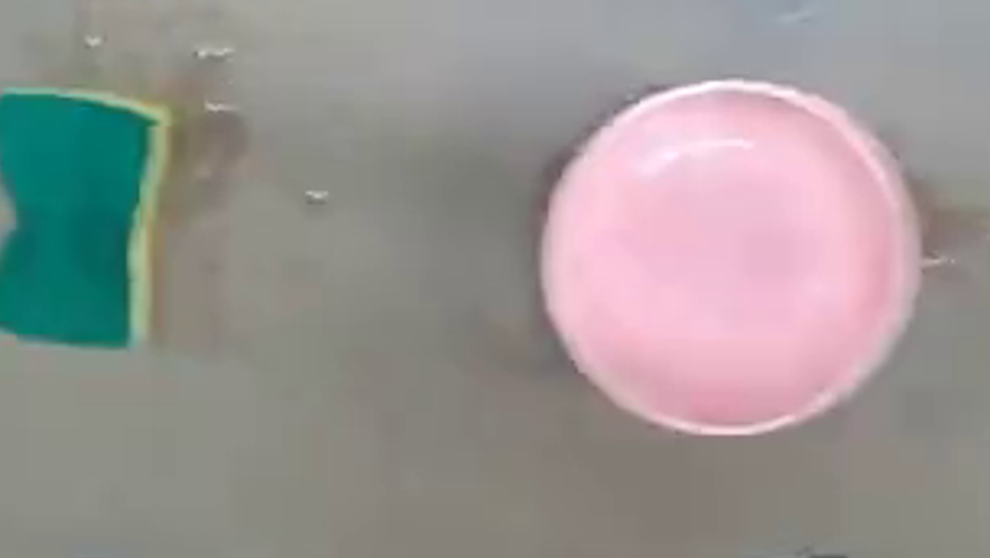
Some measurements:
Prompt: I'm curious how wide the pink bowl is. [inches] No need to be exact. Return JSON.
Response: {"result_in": 6}

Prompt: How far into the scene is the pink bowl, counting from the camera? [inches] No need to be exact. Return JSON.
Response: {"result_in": 20}

